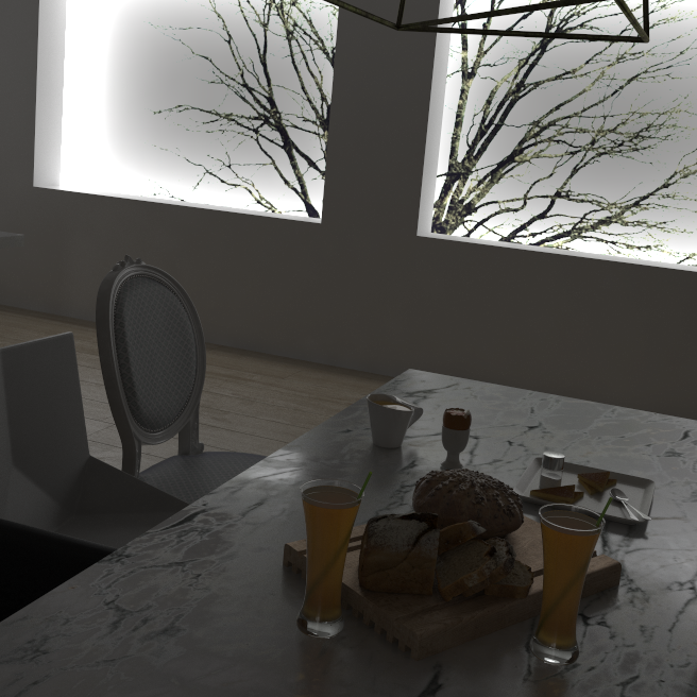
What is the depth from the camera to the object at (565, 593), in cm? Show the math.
Edges: (571, 505), (563, 663)
Actual size across the line of sight ≈ 17.5 cm
Size in pixels = √((571 - 563)² + (663 - 505)²) = 158 px
Focal length ≈ 940 px
Depth = focal length × actual size / size in pixels = 940 × 17.5 / 158 = 104.1 cm
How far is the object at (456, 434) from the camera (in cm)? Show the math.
Edges: (458, 407), (451, 468)
Actual size across the line of sight ≈ 10.5 cm
Size in pixels = √((458 - 451)² + (468 - 407)²) = 61 px
Depth = focal length × actual size / size in pixels = 940 × 10.5 / 61 = 161.8 cm
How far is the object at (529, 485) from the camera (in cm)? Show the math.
Edges: (520, 476), (652, 504)
Actual size across the line of sight ≈ 22.2 cm
Size in pixels = √((652 - 520)² + (504 - 476)²) = 135 px
Depth = focal length × actual size / size in pixels = 940 × 22.2 / 135 = 154.6 cm
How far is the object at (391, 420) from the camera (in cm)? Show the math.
Edges: (391, 395), (391, 449)
Actual size across the line of sight ≈ 10.0 cm
Size in pixels = 449 - 395 = 54 px
Depth = focal length × actual size / size in pixels = 940 × 10.0 / 54 = 174.1 cm
